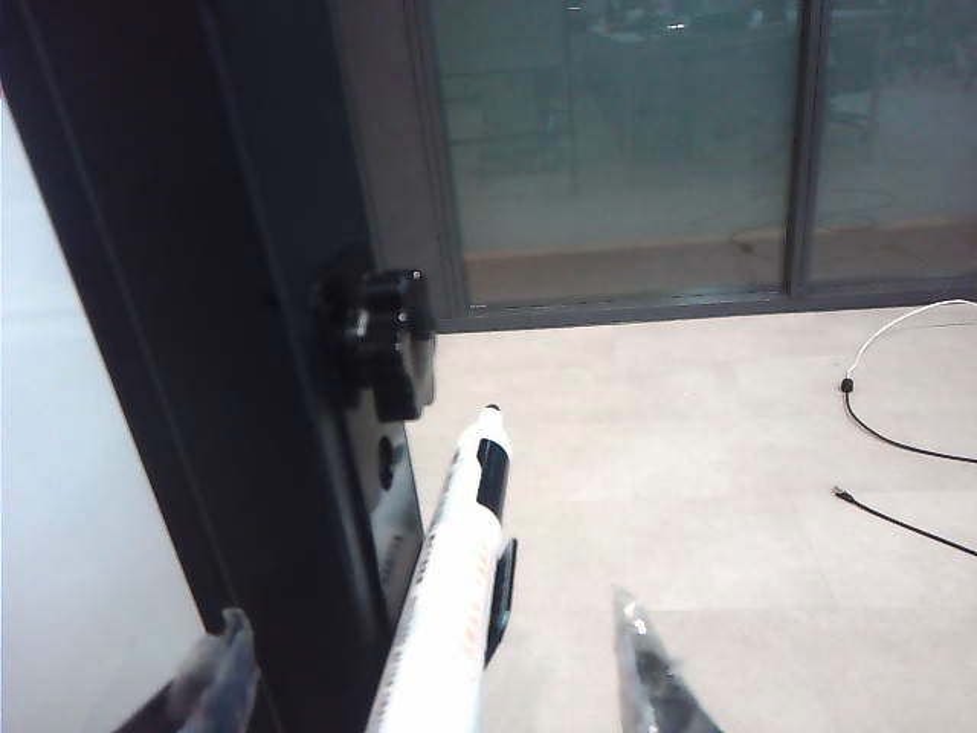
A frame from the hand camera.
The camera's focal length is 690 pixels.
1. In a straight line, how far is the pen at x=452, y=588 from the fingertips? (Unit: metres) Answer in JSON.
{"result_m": 0.02}
